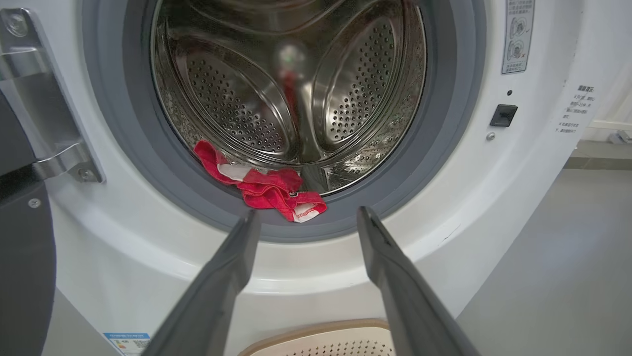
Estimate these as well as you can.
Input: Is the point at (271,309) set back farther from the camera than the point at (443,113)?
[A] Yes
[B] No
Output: [A]
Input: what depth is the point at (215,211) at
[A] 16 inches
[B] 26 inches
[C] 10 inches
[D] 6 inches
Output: [C]
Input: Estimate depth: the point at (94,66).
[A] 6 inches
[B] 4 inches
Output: [A]
